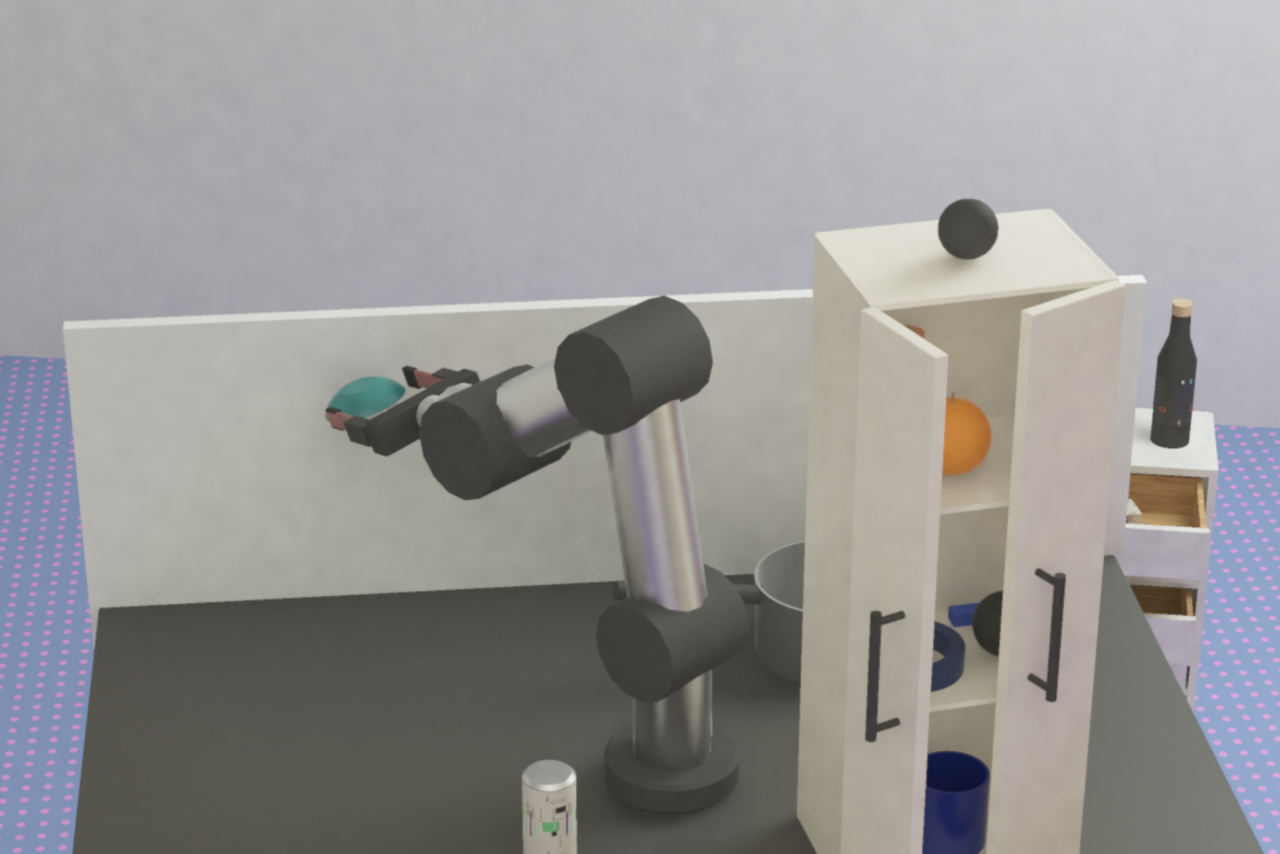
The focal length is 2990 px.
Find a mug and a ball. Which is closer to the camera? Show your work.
Mug: pixel (955, 803), depth ≈ 300.9 cm
Ball: pixel (968, 229), depth ≈ 273.5 cm
Comparison: 273.5 < 300.9
Closer to the camera: ball
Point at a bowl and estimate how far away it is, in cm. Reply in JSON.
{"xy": [367, 396], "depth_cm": 331.1}
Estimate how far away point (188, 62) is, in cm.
563.9
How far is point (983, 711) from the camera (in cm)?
312.4
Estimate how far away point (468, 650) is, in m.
3.42
